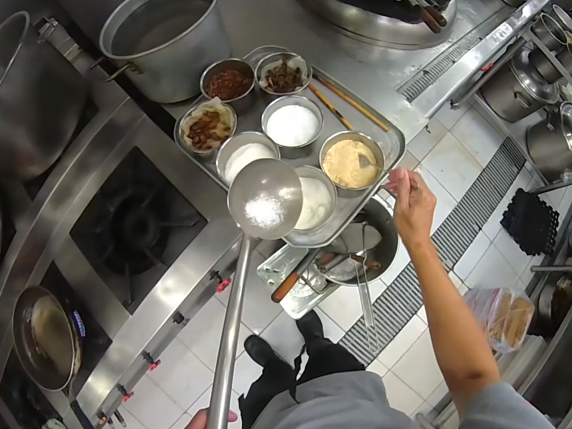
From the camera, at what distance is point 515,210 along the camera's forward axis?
1.35m

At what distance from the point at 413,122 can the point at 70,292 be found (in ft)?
3.19

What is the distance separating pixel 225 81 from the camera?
649 mm

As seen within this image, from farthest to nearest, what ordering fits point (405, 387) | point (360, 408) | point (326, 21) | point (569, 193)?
point (569, 193) > point (405, 387) > point (326, 21) > point (360, 408)

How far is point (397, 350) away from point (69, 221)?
143.7cm

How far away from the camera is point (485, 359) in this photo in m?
0.31

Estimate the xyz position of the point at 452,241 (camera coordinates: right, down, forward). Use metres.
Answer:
(0.857, 0.120, 1.394)

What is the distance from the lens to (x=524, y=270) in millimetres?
1322

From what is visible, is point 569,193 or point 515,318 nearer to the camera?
point 515,318

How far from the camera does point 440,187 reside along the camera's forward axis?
1.46 metres

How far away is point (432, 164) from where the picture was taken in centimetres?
146.9

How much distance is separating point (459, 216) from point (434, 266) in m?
1.18

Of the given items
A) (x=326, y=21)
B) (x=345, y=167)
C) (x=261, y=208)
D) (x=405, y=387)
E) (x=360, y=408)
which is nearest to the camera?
(x=360, y=408)

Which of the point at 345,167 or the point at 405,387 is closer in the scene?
the point at 345,167

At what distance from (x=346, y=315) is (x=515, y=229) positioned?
3.508 feet

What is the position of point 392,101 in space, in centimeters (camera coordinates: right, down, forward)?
(25.2, -28.4, 67.6)

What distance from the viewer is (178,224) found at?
661 mm

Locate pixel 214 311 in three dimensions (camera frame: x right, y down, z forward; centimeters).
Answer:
(-34.2, 44.3, 134.8)

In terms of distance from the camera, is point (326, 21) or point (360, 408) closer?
point (360, 408)

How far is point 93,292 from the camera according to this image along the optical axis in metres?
0.65

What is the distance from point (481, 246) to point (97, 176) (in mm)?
1690

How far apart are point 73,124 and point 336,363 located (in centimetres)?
89.3

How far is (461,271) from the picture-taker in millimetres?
1358
